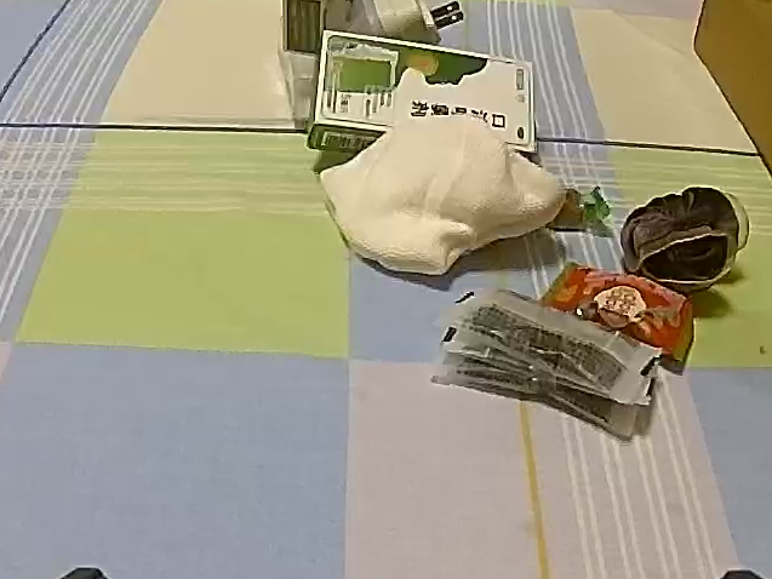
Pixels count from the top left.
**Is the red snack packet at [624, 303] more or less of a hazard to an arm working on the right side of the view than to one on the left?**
more

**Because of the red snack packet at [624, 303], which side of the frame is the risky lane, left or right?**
right

